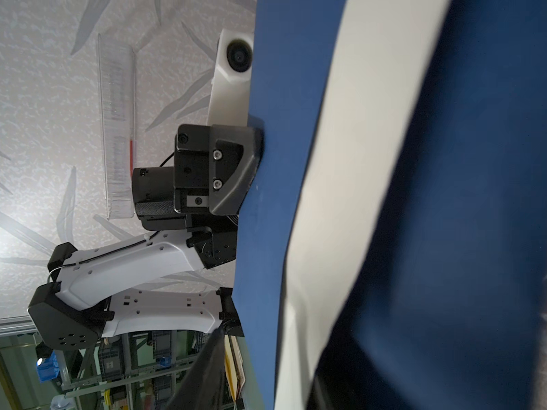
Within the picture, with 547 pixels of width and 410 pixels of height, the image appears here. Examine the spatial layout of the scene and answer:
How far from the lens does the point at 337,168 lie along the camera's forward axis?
0.200ft

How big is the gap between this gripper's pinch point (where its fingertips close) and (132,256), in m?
0.25

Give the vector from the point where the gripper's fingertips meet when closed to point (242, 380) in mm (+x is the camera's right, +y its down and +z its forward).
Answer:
(-103, 504, 678)

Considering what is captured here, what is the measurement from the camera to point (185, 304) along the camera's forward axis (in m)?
0.42

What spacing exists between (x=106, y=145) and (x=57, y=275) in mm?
392

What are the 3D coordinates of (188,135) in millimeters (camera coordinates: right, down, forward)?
(-67, -51, 177)

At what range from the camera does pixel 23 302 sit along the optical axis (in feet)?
2.07

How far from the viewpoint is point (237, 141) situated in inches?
5.55

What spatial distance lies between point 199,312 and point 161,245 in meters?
0.20

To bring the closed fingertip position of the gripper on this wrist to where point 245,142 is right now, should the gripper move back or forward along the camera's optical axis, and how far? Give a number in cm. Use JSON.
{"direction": "forward", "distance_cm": 3.7}

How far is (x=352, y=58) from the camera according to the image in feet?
0.17

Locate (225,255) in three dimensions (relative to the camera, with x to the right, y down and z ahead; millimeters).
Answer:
(-63, 62, 298)

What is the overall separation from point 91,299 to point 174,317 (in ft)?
0.47

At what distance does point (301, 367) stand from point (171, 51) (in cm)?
66.2

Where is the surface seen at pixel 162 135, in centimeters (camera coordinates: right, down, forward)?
(-30.1, -17.4, 60.6)

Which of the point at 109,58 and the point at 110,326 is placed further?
the point at 109,58

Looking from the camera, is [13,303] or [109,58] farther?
[13,303]

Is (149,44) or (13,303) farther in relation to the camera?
(13,303)

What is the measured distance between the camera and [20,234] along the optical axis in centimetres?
56.5

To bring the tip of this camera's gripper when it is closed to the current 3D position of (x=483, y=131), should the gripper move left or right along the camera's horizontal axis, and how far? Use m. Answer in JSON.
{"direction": "right", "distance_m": 0.039}

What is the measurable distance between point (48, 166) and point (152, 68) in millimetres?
341

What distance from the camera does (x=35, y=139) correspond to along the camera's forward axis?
1.663 ft

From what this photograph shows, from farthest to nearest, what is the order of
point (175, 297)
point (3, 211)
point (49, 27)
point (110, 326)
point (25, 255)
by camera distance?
point (25, 255) → point (3, 211) → point (49, 27) → point (175, 297) → point (110, 326)

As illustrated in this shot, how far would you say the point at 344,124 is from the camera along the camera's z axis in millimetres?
57

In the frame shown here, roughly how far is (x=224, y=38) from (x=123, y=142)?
0.53 meters

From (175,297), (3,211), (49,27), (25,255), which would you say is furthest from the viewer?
(25,255)

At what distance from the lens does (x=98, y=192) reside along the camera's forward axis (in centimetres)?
59.9
